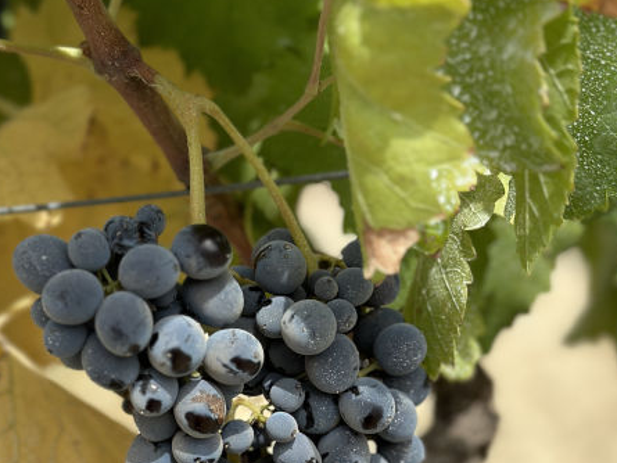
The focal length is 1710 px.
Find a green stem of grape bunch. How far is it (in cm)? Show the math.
Position in the image: (196, 158)
Opposite edges: (155, 79), (316, 268)
Size in the image = √((316 − 155)² + (268 − 79)²) = 248 px
Actual size ≈ 6.1 cm
Distance from the camera = focal length × actual size ÷ size in the image = 1710 × 6.1 ÷ 248 = 42.1 cm
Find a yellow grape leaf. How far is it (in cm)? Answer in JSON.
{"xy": [24, 449], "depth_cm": 53.1}
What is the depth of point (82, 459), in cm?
53.4
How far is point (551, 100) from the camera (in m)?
0.397
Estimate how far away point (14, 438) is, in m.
0.530
